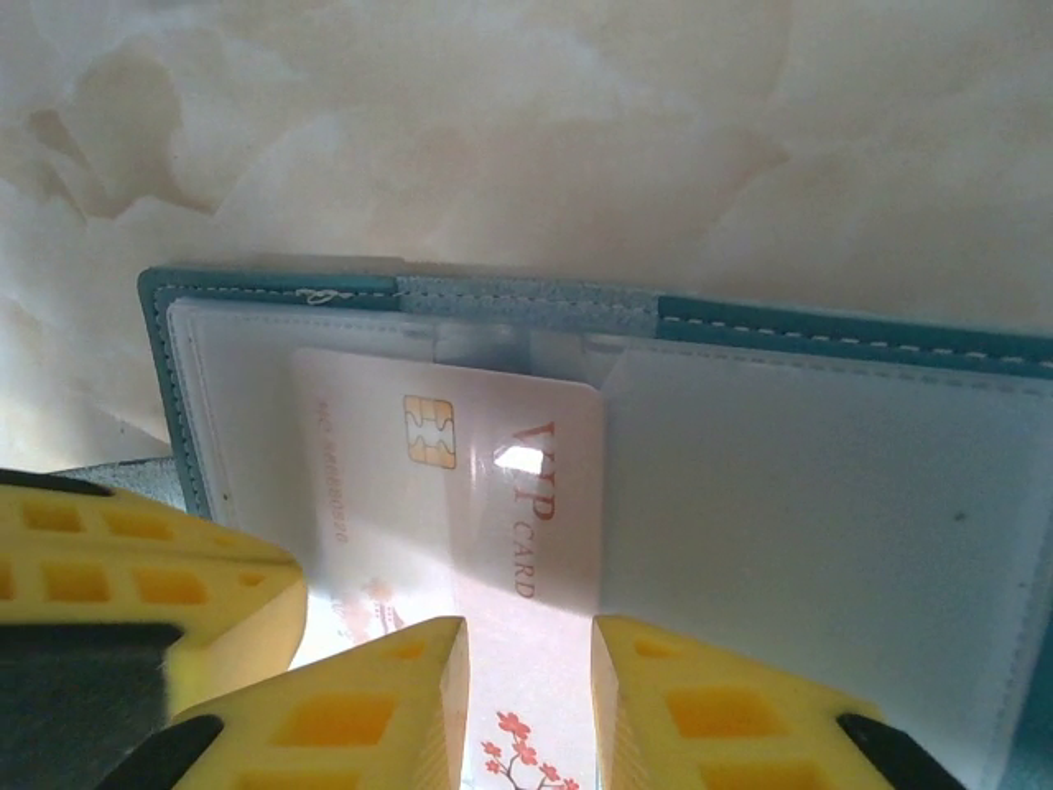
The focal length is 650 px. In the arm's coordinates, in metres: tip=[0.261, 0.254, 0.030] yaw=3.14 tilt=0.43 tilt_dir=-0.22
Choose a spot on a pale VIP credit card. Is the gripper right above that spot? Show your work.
Pale VIP credit card: at (458, 476)
Going straight down, the gripper lands at: (559, 601)
Error right in the image ≈ -0.017 m
Error up in the image ≈ 0.019 m
Image right, in the arm's axes = (cos(yaw), sin(yaw)) = (cos(3.14), sin(3.14)) = (-1.000, 0.002)
Image up, in the arm's axes = (-sin(yaw), cos(yaw)) = (-0.002, -1.000)
Move = error right × image right + error up × image up = -0.017 × (-1.000, 0.002) + 0.019 × (-0.002, -1.000) = (0.017, -0.019) m
Target = tip + move = (0.261, 0.254) + (0.017, -0.019) = (0.278, 0.235) m
Distance to move = √(0.017² + (-0.019)²) = 0.025 m
Lined up (within 0.02 m)? 0.025 ≥ 0.02, so no
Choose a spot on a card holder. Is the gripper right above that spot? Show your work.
Card holder: at (828, 506)
Going straight down, the gripper lands at: (559, 601)
Error right in the image ≈ 0.036 m
Error up in the image ≈ 0.022 m
Image right, in the arm's axes = (cos(yaw), sin(yaw)) = (cos(3.14), sin(3.14)) = (-1.000, 0.002)
Image up, in the arm's axes = (-sin(yaw), cos(yaw)) = (-0.002, -1.000)
Move = error right × image right + error up × image up = 0.036 × (-1.000, 0.002) + 0.022 × (-0.002, -1.000) = (-0.036, -0.022) m
Target = tip + move = (0.261, 0.254) + (-0.036, -0.022) = (0.225, 0.232) m
Distance to move = √((-0.036)² + (-0.022)²) = 0.042 m
Lined up (within 0.02 m)? 0.042 ≥ 0.02, so no
